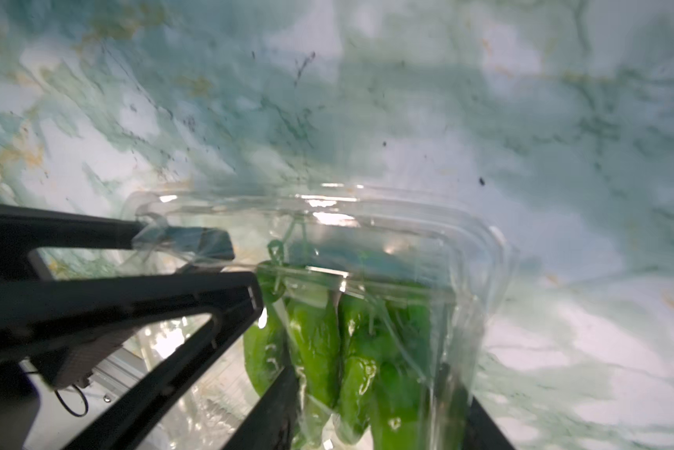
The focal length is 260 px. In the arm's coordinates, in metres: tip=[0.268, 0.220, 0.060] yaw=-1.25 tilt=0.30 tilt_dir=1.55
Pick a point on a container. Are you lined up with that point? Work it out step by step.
Container: at (382, 271)
Going straight down, the gripper lands at: (384, 301)
Offset right in the image ≈ -0.001 m
Offset up in the image ≈ 0.018 m
Image right, in the arm's axes = (cos(yaw), sin(yaw)) = (cos(-1.25), sin(-1.25)) = (0.315, -0.949)
Image up, in the arm's axes = (-sin(yaw), cos(yaw)) = (0.949, 0.315)
Move = offset right × image right + offset up × image up = -0.001 × (0.315, -0.949) + 0.018 × (0.949, 0.315) = (0.017, 0.007) m
New position = tip + move = (0.268, 0.220) + (0.017, 0.007) = (0.285, 0.227) m
Distance to move = √(0.017² + 0.007²) = 0.018 m
Lined up (within 0.02 m)? 0.018 < 0.02, so yes
